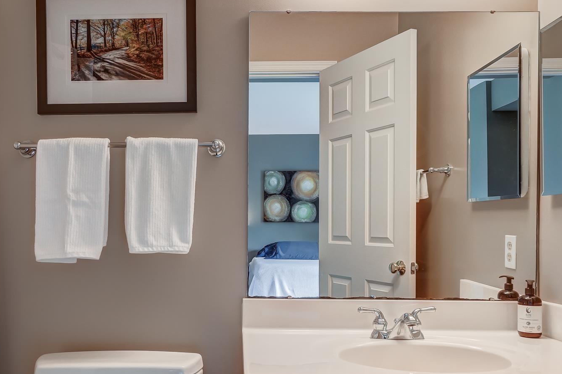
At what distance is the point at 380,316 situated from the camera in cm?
149

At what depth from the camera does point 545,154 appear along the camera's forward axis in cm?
161

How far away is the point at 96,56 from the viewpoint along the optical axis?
1599 millimetres

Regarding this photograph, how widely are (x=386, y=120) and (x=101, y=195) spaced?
82 centimetres

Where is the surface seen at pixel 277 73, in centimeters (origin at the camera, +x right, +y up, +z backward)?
(-2, 32, -162)

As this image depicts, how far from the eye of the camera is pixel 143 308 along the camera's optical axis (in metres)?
1.57

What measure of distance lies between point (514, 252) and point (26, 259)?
140 cm

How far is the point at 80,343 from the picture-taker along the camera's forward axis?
154 centimetres

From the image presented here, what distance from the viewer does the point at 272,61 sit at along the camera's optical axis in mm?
1625

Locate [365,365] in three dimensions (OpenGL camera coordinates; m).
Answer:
(0.20, -0.44, -1.36)

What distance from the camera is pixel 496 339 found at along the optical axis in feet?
5.02

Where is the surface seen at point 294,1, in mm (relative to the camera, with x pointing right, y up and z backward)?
(28, 528, -1665)

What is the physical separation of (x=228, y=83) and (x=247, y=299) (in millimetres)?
628

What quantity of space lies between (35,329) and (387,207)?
3.54ft

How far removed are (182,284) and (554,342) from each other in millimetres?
991

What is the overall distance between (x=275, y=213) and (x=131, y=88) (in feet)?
1.81

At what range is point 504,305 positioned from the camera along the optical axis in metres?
1.64

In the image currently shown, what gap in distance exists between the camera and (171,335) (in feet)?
5.17
